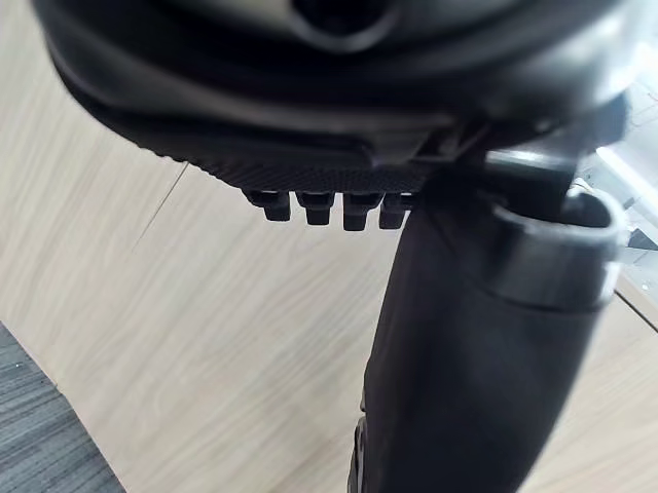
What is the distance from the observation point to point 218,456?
1.792ft

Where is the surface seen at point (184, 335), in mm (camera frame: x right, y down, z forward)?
(-270, 128, 526)

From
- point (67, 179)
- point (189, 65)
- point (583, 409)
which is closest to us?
point (189, 65)

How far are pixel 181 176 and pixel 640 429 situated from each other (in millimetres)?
699

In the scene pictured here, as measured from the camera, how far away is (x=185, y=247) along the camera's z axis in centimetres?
49.7

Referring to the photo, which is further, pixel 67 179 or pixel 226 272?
pixel 67 179

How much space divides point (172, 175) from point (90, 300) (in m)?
0.307

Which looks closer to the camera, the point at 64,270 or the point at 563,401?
the point at 563,401

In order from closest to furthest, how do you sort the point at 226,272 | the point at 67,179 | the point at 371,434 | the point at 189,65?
the point at 189,65 < the point at 371,434 < the point at 226,272 < the point at 67,179

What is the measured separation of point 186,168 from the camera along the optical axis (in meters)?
0.467

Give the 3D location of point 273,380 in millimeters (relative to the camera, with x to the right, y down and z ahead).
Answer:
(-108, 192, 490)

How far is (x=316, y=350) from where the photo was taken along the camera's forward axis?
460mm

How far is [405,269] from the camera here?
0.062 meters

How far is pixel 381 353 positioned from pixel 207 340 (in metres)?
0.522

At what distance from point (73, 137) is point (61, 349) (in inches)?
16.69

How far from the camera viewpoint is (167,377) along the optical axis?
1.811 feet

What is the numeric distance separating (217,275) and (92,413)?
1.437 ft

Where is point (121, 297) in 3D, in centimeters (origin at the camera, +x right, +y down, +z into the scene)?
(-39.4, 6.6, 54.9)

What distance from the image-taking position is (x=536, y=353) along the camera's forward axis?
49 mm

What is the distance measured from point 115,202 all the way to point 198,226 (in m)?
0.163

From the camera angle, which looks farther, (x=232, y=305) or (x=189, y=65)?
(x=232, y=305)

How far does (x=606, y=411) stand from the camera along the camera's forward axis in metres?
0.362

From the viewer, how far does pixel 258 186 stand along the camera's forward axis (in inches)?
2.76
